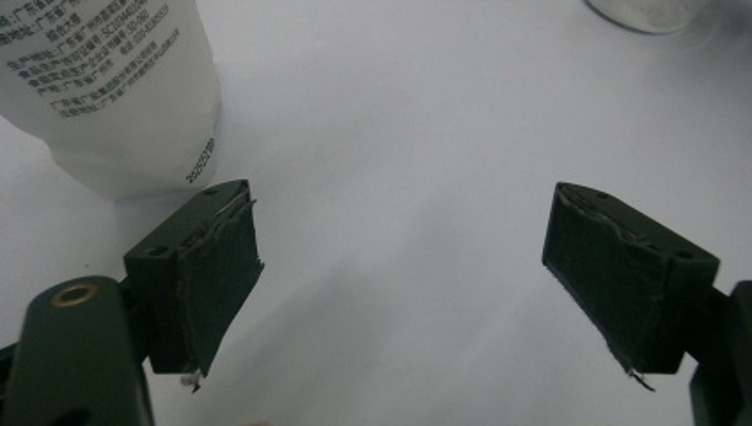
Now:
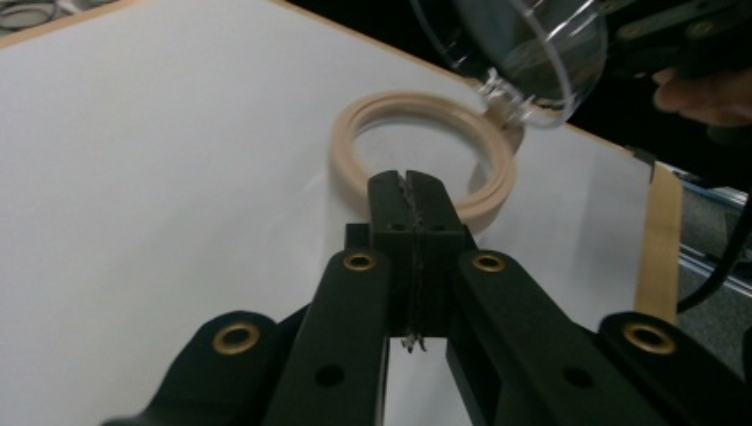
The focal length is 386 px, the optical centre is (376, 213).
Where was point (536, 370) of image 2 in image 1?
on the gripper
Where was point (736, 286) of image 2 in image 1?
out of view
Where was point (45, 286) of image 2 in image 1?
out of view
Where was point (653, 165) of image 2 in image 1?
out of view
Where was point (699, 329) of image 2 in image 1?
out of view
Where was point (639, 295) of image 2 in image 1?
out of view
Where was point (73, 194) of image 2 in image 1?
out of view
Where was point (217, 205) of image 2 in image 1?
out of view
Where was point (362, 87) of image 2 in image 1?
out of view
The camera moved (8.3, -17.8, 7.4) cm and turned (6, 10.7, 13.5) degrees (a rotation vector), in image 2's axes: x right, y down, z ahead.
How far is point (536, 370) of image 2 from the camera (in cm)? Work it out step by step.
In image 1: it moves with the camera, so can't triangulate
Depth ≈ 5.2 cm
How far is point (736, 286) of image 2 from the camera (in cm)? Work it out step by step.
In image 1: out of view, so can't triangulate
Depth ≈ 110.9 cm
